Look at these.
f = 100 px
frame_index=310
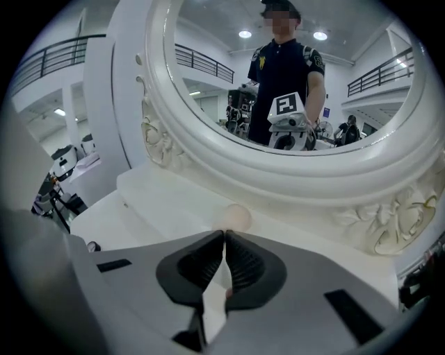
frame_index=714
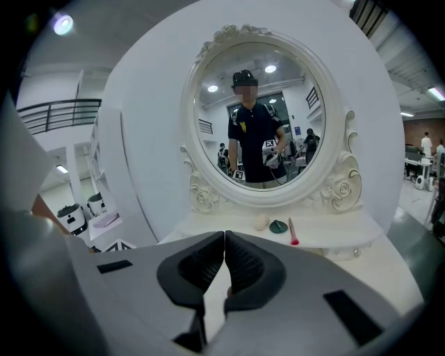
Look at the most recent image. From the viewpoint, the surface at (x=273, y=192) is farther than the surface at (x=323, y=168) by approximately 96 millimetres.
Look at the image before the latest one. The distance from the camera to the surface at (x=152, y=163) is 296 millimetres.
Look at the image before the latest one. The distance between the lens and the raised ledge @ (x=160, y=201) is 179 millimetres.
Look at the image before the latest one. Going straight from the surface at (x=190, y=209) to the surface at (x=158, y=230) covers 60 millimetres.
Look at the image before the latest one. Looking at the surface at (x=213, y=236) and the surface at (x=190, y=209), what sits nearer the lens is the surface at (x=213, y=236).
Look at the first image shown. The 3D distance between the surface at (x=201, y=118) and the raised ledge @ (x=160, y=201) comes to 169 millimetres.
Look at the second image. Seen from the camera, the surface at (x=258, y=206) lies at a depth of 342 millimetres.
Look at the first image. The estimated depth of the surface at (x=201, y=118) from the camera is 162 millimetres.
